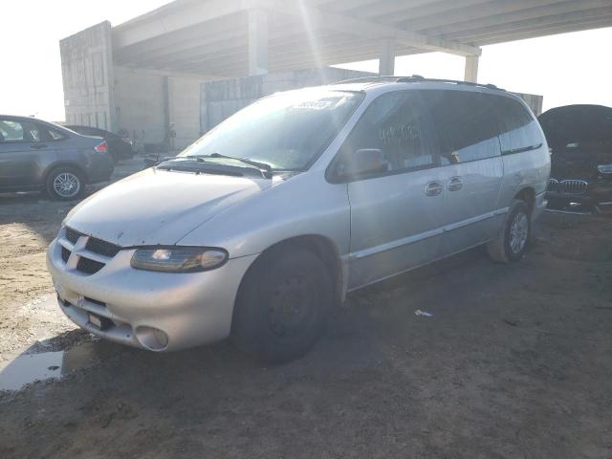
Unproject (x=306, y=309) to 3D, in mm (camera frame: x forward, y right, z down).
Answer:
(3203, 3, 529)

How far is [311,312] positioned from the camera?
10.6 ft

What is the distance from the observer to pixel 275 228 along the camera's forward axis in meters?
2.87

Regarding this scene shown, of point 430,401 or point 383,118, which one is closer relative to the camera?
point 430,401

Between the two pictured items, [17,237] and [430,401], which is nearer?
[430,401]

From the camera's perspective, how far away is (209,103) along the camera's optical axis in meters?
15.3

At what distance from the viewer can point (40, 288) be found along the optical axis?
4633 millimetres

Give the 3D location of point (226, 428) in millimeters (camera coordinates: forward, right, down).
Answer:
(2520, -416, 1038)

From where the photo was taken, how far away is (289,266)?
9.83 feet

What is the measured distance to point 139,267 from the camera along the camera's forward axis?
8.78 ft

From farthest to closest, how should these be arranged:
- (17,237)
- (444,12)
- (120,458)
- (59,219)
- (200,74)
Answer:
(200,74), (444,12), (59,219), (17,237), (120,458)

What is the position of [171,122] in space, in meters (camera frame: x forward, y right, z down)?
(33.12, -9.20, -7.30)

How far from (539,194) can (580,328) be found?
2334 mm

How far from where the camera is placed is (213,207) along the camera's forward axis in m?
2.82

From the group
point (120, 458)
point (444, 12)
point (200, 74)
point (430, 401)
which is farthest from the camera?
point (200, 74)

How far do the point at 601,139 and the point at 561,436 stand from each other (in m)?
7.19

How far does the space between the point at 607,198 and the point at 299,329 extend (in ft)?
22.0

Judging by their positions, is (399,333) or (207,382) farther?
(399,333)

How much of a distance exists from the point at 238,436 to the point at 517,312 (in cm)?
277

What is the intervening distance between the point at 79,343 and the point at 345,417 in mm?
2074

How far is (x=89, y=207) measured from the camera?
129 inches

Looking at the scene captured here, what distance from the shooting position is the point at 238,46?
85.4 ft

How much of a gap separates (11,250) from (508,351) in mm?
5700
